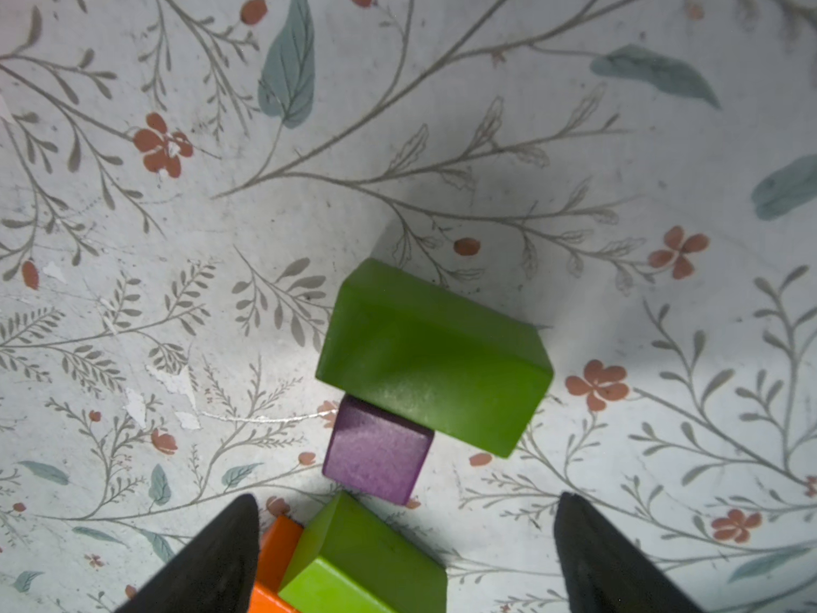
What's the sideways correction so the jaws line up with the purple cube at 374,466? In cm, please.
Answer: 1.3 cm left, approximately.
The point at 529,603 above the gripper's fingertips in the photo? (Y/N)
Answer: N.
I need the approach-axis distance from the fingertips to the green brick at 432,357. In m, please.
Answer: 0.019 m or so.
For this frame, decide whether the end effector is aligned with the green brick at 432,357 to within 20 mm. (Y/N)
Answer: N.
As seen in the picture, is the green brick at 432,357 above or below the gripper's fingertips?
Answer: The green brick at 432,357 appears above the gripper's fingertips in the picture.
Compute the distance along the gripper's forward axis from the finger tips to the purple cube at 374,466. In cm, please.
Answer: Something like 1.8 cm.
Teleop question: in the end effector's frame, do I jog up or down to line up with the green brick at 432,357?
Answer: It's up.
